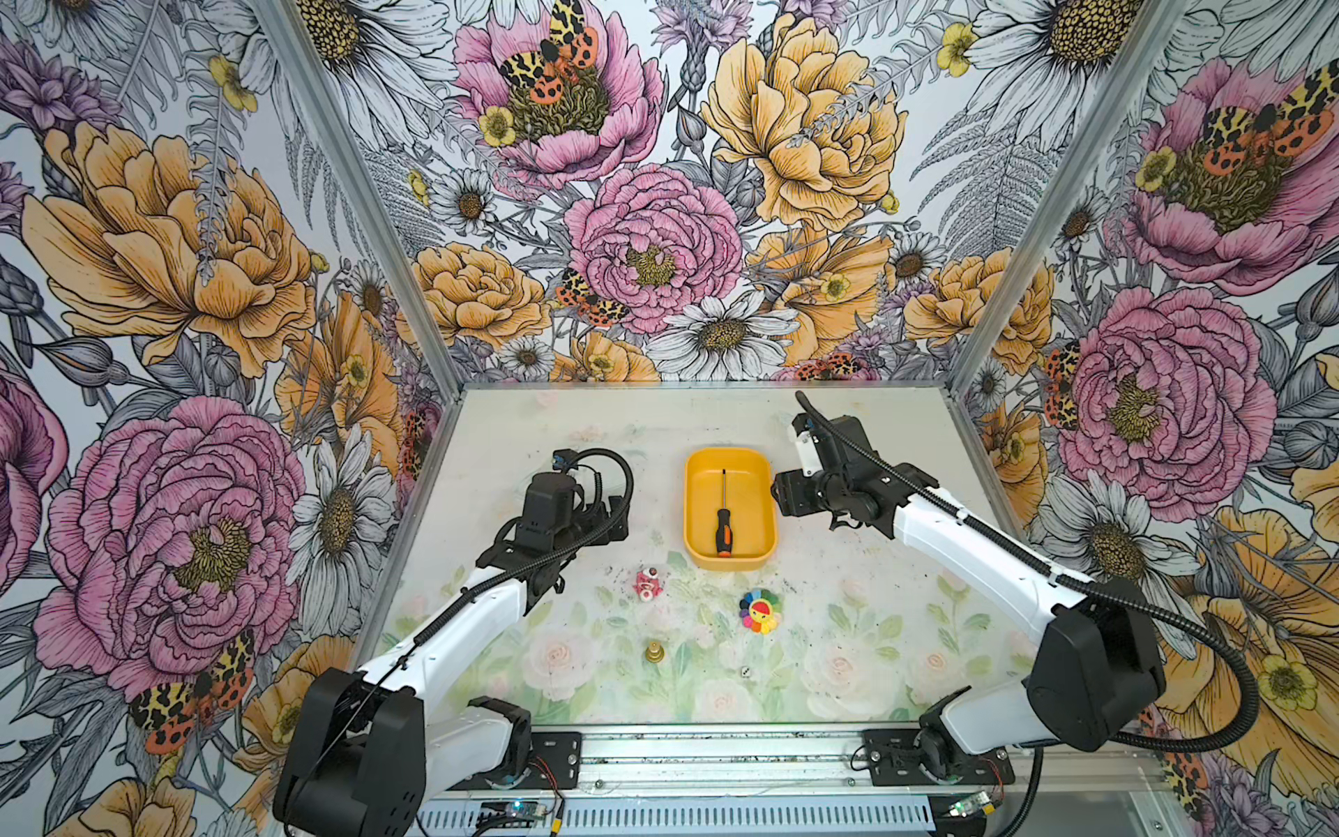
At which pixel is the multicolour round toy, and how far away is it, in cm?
(760, 609), 88.0 cm
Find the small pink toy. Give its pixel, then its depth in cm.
(648, 586), 88.0 cm
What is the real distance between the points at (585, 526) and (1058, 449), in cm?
84.5
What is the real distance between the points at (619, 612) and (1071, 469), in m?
0.821
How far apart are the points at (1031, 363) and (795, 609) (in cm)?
66.2
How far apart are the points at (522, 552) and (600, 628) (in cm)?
31.3
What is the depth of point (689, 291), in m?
1.088
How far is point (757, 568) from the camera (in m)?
0.936
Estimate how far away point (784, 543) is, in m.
0.988
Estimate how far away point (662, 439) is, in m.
1.145
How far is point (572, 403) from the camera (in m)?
1.221
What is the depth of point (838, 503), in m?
0.694
